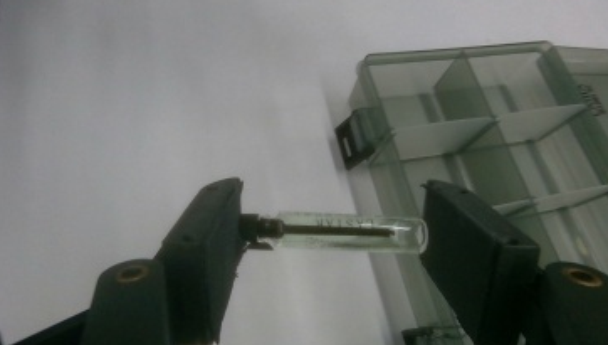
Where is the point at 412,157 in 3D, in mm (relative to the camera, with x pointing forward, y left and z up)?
(227, -67, 9)

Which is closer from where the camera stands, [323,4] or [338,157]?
[338,157]

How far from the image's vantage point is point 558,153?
0.238 meters

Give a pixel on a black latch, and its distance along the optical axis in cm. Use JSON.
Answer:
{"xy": [351, 137], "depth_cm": 21.0}

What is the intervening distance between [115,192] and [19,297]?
0.064m

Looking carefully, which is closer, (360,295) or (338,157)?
(360,295)

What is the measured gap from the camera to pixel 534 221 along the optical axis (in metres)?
0.181

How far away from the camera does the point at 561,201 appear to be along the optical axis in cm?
20.2

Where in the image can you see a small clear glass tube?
(355,231)

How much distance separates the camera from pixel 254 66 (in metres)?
0.240

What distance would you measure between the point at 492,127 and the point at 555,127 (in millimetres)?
62

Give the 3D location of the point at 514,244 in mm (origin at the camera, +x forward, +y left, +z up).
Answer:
(65, -38, -13)

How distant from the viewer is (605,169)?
0.208 m

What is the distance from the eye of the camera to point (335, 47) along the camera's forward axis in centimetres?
25.8

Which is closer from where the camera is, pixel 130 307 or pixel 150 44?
pixel 130 307

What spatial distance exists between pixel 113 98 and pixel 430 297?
204 mm

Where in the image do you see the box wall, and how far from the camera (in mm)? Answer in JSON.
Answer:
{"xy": [456, 53], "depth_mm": 219}

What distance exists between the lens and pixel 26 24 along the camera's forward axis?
226 mm

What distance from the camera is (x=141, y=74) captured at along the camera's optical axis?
0.738 ft
